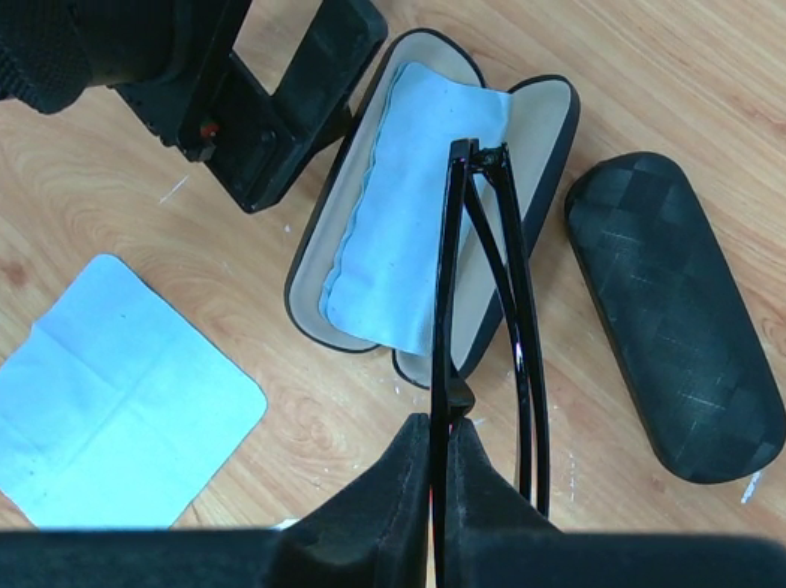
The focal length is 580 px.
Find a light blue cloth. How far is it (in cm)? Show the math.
Position in the image: (120, 410)
Opposite edges: (24, 511), (191, 326)
Span in the image = √((191 − 24)² + (511 − 326)²) = 249 px
Real span ≈ 13.9 cm
Distance from the camera = focal length × real span ÷ span in the image = 580 × 13.9 ÷ 249 = 32.4 cm
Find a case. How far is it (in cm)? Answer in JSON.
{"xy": [542, 123], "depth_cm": 27.0}
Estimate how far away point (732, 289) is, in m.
0.259
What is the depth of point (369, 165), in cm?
29.2
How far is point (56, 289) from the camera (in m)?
0.328
